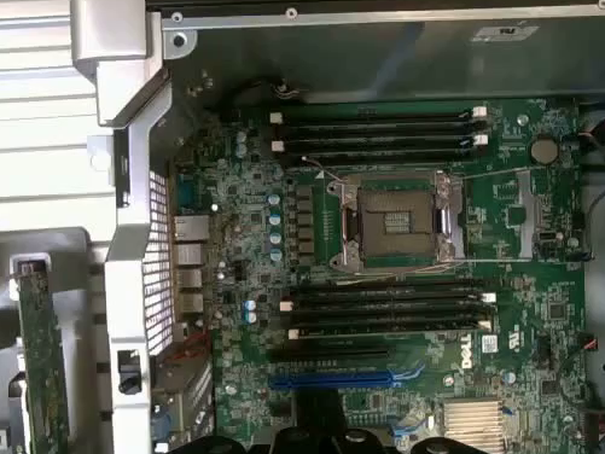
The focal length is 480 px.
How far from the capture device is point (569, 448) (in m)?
0.360

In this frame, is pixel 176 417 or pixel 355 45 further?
pixel 355 45

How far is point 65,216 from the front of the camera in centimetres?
37.3

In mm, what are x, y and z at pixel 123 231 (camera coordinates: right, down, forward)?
(-82, 2, 215)

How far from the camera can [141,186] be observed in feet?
0.719

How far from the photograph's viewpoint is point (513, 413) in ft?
1.180

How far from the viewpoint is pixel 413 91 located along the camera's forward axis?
35.2 centimetres

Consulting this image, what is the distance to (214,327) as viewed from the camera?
1.154ft

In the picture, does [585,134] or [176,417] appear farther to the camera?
[585,134]

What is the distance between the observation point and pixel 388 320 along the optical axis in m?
0.354

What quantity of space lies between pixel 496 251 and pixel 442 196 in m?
0.060

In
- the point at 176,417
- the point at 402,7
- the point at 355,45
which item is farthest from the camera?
the point at 355,45

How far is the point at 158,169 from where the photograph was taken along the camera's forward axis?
0.958ft

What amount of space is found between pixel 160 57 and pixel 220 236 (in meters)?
0.167

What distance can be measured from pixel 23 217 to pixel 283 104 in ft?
0.743

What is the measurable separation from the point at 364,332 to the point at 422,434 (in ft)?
0.298

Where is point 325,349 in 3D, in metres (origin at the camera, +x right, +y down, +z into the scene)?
(0.017, 0.092, 0.354)

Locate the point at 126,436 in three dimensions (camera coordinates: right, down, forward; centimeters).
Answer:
(-7.7, 9.1, 19.7)

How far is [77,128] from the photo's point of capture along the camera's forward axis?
14.80 inches

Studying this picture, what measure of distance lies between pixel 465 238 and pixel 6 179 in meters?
0.364

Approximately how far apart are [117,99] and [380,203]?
8.24 inches

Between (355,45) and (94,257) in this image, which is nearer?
(355,45)

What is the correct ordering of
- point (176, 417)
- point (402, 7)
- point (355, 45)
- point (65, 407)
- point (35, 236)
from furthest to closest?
1. point (35, 236)
2. point (65, 407)
3. point (355, 45)
4. point (176, 417)
5. point (402, 7)
